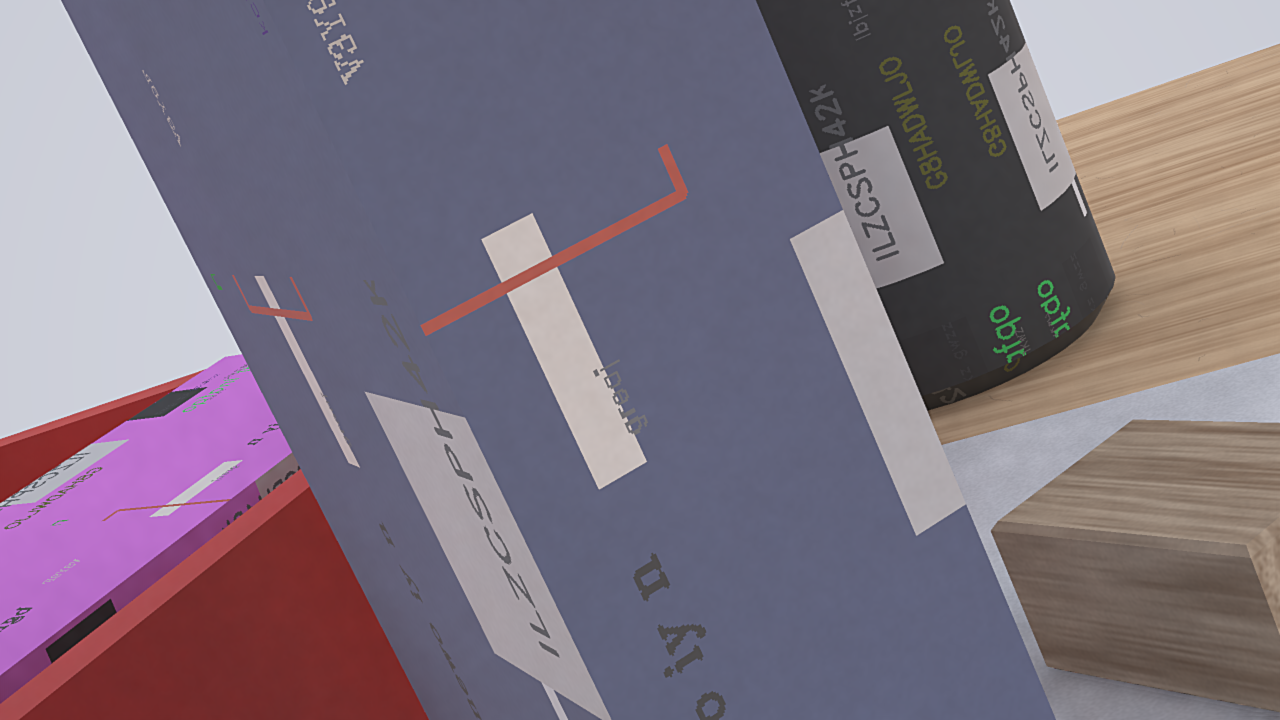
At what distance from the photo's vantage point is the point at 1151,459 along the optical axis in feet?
0.903

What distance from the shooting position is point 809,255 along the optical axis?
6.22 inches

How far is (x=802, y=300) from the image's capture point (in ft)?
0.518

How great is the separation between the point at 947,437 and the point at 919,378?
0.020 m

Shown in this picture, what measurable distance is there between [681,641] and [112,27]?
0.317 feet

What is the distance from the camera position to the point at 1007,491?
36.1 centimetres

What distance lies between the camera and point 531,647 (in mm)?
166

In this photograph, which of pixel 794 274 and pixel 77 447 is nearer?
pixel 794 274

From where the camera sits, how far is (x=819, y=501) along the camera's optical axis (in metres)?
0.160

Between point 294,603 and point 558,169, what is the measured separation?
0.466 ft

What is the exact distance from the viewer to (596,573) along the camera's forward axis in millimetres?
151

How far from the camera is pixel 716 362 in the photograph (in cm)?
15.5

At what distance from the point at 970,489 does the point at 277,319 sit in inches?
8.16

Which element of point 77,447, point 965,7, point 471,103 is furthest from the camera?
point 77,447

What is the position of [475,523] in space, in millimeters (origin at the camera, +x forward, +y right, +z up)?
(161, -15, -15)

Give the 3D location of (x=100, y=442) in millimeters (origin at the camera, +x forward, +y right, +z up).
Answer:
(365, -110, -17)

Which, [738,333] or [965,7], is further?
[965,7]

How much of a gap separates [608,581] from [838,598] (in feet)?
0.074

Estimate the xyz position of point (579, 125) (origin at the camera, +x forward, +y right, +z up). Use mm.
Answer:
(149, -5, 19)

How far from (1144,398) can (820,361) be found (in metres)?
0.235

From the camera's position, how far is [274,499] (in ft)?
0.926

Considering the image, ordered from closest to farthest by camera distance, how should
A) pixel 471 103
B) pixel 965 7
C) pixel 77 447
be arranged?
pixel 471 103 < pixel 965 7 < pixel 77 447
